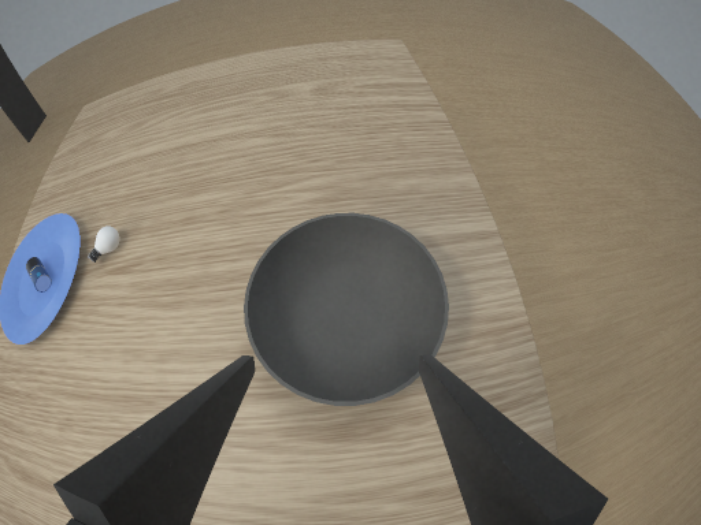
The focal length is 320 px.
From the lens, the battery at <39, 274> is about 27.0 cm away.
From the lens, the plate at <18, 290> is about 28.5 cm away.
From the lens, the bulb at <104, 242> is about 29.1 cm away.
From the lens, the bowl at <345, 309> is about 27.7 cm away.
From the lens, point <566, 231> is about 111.5 cm away.
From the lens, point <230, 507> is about 20.1 cm away.
